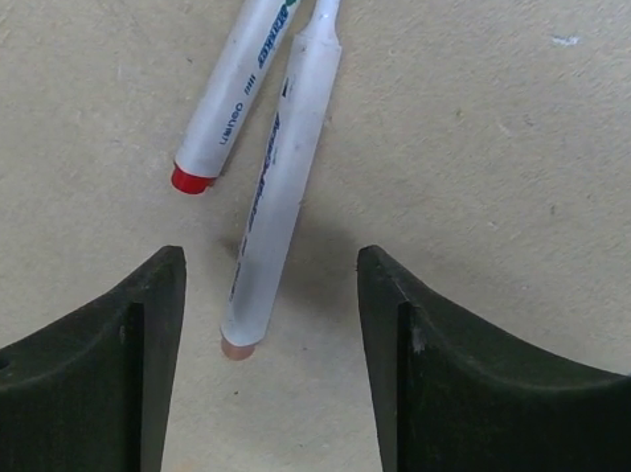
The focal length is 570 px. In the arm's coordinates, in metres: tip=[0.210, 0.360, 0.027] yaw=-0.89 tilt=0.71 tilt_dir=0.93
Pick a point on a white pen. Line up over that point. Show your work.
White pen: at (314, 56)
Spot straight below the gripper: (278, 246)
Offset right in the image ~ 0.010 m
Offset up in the image ~ 0.051 m
Image right, in the arm's axes = (cos(yaw), sin(yaw)) = (cos(-0.89), sin(-0.89)) = (0.629, -0.777)
Image up, in the arm's axes = (-sin(yaw), cos(yaw)) = (0.777, 0.629)
Move = offset right * image right + offset up * image up = 0.010 * (0.629, -0.777) + 0.051 * (0.777, 0.629) = (0.046, 0.024) m
New position = tip + move = (0.210, 0.360) + (0.046, 0.024) = (0.256, 0.384) m
Distance to move = sqrt(0.046**2 + 0.024**2) = 0.052 m
Lined up to begin with (within 0.02 m)? 0.052 >= 0.02, so no
